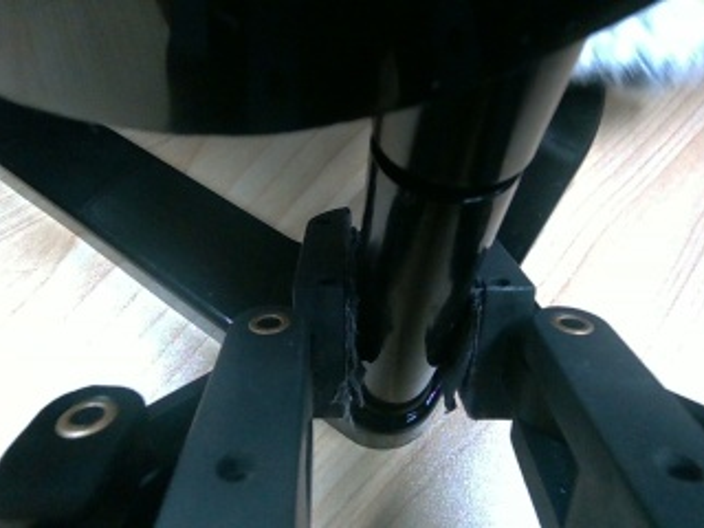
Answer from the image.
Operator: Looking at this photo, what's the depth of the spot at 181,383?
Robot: 11.3 cm
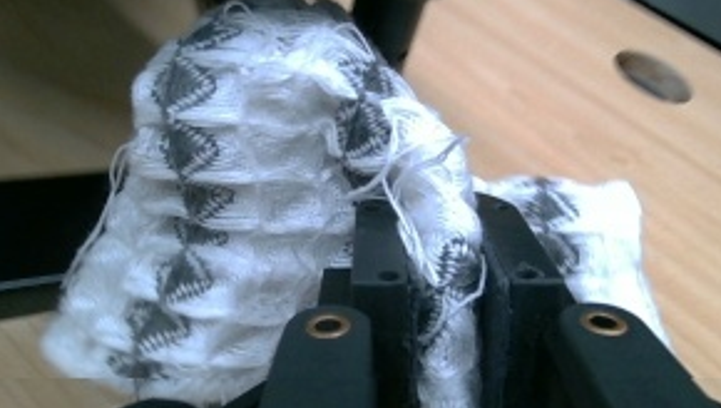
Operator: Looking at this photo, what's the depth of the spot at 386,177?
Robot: 9.2 cm
